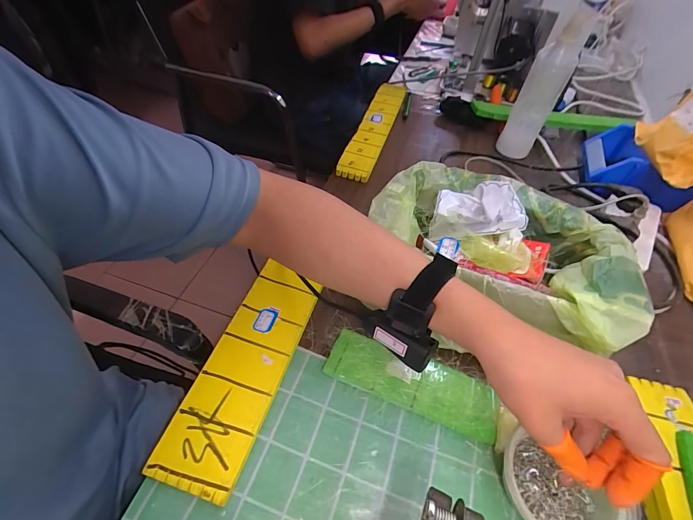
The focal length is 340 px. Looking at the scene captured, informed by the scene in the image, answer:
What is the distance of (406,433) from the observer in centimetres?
33.9

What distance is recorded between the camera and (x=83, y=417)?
0.980ft

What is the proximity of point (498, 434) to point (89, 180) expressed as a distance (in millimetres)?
398

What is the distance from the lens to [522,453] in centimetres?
31.0

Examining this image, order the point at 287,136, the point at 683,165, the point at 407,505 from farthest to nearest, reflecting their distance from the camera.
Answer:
1. the point at 287,136
2. the point at 683,165
3. the point at 407,505

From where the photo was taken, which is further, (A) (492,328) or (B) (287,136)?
(B) (287,136)

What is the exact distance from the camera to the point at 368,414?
34.5 cm

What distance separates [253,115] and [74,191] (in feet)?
2.91

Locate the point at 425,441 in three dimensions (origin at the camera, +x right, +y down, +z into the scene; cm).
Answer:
(7.8, 17.8, 33.6)

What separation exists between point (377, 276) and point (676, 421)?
0.33 m

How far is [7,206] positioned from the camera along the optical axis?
0.653ft

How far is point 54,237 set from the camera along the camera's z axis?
231 mm

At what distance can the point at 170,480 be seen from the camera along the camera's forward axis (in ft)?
0.97

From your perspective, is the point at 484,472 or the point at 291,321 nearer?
the point at 484,472

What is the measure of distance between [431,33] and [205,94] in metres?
0.72

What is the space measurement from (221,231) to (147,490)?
237mm

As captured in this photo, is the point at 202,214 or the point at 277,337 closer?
the point at 202,214

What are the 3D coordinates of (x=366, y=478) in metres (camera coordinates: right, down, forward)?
(0.018, 0.201, 0.314)

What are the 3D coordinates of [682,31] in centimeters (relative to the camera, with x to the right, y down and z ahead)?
(71.1, -48.4, 72.2)

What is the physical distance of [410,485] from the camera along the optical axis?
31.4cm

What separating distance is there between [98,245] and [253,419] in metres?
0.20

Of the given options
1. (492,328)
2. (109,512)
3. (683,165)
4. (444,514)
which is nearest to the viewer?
(444,514)

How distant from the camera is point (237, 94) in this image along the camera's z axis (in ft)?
3.14
